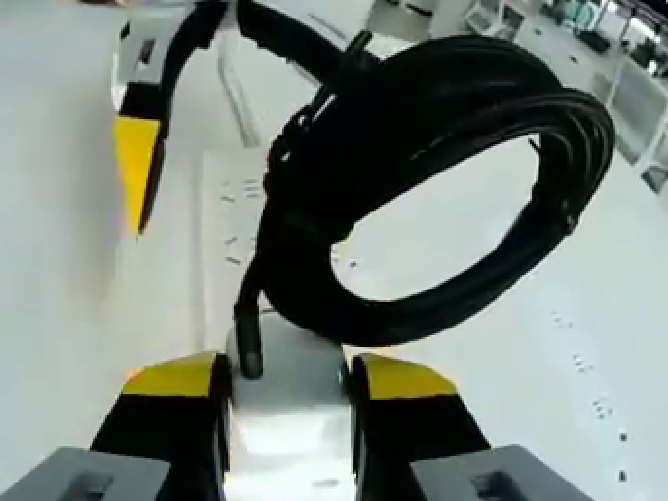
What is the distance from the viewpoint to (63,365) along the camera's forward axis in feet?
0.534

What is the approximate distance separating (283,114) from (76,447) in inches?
12.67

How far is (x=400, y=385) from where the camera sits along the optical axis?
0.334 ft

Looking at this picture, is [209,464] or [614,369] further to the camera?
[614,369]

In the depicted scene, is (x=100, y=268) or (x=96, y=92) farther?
(x=96, y=92)

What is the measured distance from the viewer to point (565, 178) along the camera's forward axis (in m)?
0.102

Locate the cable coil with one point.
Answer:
(441, 192)

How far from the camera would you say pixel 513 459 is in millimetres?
66

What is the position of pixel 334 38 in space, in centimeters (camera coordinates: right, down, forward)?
(0.2, -12.6, 22.3)

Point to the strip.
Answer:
[221, 227]

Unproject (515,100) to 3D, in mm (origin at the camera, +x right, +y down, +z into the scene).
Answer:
(39, -30, 77)

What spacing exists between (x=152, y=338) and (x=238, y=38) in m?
0.412

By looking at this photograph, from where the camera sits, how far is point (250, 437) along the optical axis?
11.2 centimetres

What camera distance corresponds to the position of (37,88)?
27.2cm

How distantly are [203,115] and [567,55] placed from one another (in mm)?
2650

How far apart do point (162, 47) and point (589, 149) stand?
191mm

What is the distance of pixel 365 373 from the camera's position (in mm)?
108

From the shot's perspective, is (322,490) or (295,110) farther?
(295,110)

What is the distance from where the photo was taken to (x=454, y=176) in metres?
0.398
